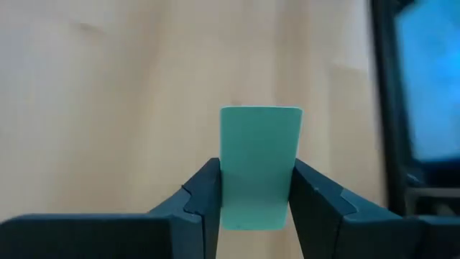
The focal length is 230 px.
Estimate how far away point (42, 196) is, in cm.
14.8
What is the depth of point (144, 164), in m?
0.168
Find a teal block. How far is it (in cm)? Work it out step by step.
Position in the image: (259, 129)
Endpoints: (220, 167), (292, 168)
Apparent size = sqrt((292 - 220)**2 + (168 - 167)**2) = 72 px
Physical size ~ 2.9 cm
Depth = focal length * physical size / apparent size = 230 * 2.9 / 72 = 9.3 cm
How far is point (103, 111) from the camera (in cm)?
17.2
